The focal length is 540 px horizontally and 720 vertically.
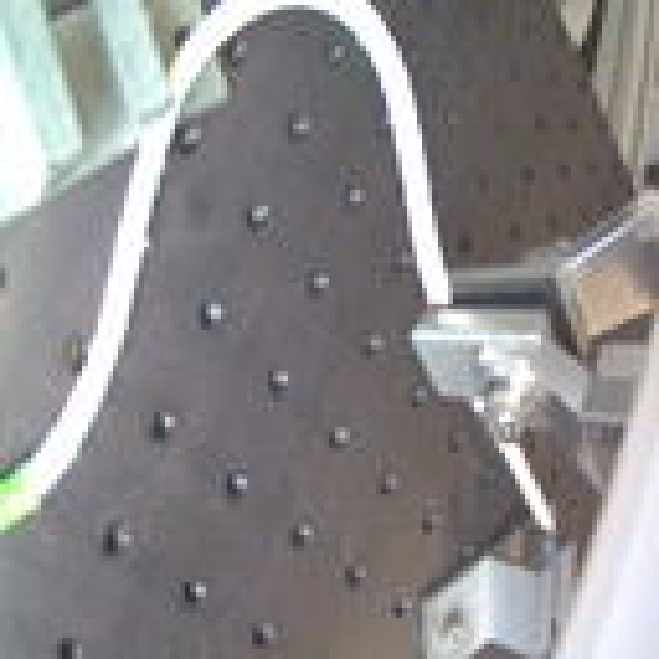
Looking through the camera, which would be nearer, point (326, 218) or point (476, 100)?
point (326, 218)

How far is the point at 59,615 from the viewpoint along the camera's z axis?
4.33 inches

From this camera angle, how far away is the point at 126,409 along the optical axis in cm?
12.2

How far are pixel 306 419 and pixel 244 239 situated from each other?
42 mm

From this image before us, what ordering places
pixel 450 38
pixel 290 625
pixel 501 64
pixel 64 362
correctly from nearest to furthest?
pixel 64 362 → pixel 290 625 → pixel 450 38 → pixel 501 64

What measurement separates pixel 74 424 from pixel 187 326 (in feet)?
0.11

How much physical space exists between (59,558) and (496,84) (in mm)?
203

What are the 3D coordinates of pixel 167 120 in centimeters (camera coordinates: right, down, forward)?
(-3.8, -3.7, 12.2)

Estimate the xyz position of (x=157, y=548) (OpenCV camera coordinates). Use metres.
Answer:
(-0.041, 0.041, 0.125)

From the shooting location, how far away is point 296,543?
0.15 metres

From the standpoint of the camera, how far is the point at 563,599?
193 millimetres

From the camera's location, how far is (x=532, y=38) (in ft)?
0.76

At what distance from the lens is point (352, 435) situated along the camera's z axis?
16.3cm

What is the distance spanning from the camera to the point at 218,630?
0.442 feet

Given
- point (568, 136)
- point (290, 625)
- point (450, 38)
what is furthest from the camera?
point (568, 136)

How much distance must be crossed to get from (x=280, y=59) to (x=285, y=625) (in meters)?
0.12

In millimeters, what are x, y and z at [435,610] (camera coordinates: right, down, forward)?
(39, 75, 181)

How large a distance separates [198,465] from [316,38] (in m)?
0.10

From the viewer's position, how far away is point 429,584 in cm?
18.4

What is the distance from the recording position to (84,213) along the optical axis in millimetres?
115

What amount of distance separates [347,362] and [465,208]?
71 mm

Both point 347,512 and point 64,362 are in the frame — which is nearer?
point 64,362

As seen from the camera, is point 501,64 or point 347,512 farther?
point 501,64
